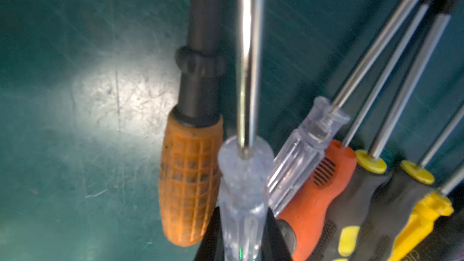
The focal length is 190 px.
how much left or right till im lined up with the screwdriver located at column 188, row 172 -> left 22 mm
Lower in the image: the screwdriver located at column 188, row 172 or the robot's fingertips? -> the robot's fingertips
